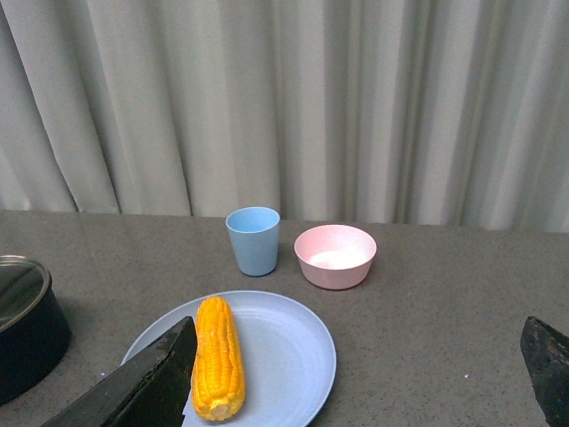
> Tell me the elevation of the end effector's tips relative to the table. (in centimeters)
27.9
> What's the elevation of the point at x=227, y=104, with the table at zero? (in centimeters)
21.4
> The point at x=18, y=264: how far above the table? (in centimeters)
8.4
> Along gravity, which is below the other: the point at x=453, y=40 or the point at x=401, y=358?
point at x=401, y=358
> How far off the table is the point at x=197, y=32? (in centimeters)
31.9
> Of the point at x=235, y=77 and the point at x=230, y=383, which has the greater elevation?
point at x=235, y=77
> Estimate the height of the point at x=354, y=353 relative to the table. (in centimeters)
0.0
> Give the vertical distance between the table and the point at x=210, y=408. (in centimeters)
3.4
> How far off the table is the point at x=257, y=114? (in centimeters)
19.6
